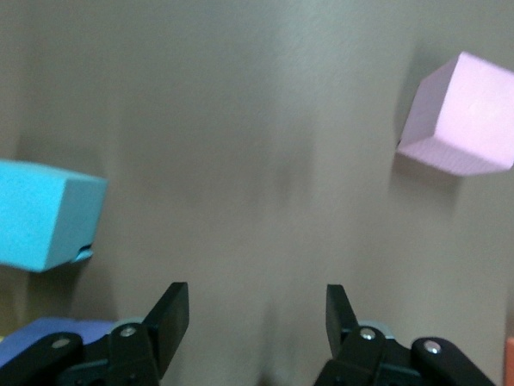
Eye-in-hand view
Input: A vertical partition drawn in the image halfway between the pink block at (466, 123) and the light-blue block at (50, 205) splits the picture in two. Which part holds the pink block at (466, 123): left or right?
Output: right
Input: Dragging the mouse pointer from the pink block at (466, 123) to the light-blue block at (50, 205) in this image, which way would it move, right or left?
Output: left
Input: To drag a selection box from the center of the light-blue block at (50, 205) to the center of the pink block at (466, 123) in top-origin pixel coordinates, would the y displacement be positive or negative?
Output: negative
